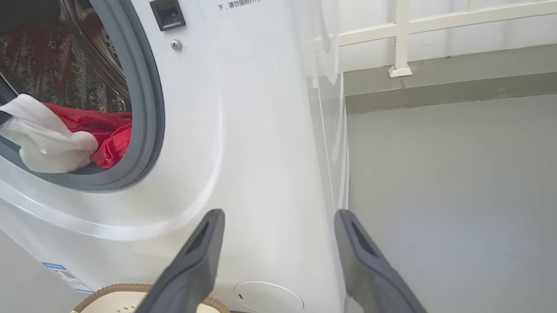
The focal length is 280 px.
camera-to-point at (379, 311) distance = 6.6 centimetres.
camera depth of the white railing seen at (401, 26) = 77.5 centimetres.
Distance (the white railing seen at (401, 26), the point at (357, 165)) = 41.2 centimetres.
